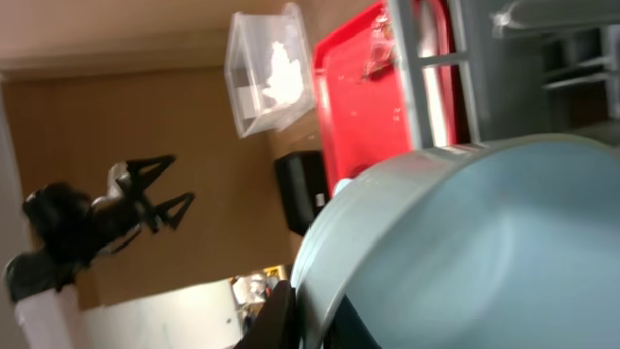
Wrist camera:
(1) In this picture, how far from the camera is the point at (323,64)? Answer in a sentence.
Solution: I'd estimate 50.7 cm.
(2) What's the depth of the point at (306,31) in this frame? Answer in a sentence.
Solution: I'd estimate 55.5 cm.
(3) Estimate how far the point at (482,23) lies from the point at (569,298) in the physical scene. Answer in a sentence.
Solution: That's roughly 14.2 cm.
(4) How far away from the viewer does the point at (482,23) sit? Tell me briefly.
Solution: Looks like 17.9 cm.
(5) How big is the depth gap between the point at (175,32) and the point at (430,312)? Answer in a sentence.
Solution: Depth difference is 84.1 cm.
(6) Going by depth from the camera, is the point at (569,298) the nearer one relative to the point at (43,214)?
Solution: yes
